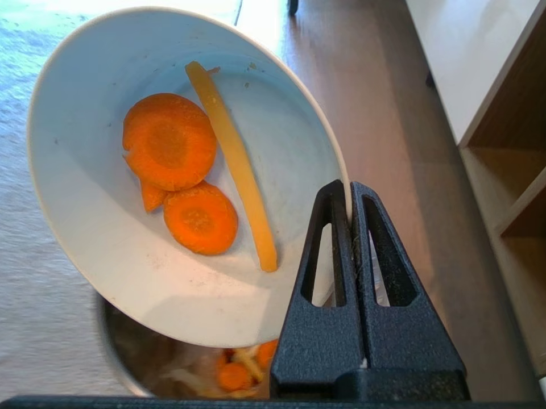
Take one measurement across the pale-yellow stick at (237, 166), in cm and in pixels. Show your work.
True size ≈ 9.8 cm
Edges: (198, 63), (276, 269)
Size in the image = √((276 - 198)² + (269 - 63)²) = 220 px
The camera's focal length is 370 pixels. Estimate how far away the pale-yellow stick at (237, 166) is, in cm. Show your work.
Distance = focal length × true size / size in the image = 370 × 9.8 / 220 = 16.5 cm
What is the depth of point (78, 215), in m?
0.15
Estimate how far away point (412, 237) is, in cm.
66.7
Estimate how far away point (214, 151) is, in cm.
16.9
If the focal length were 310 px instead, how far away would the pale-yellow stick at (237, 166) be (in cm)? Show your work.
Distance = focal length × true size / size in the image = 310 × 9.8 / 220 = 13.8 cm
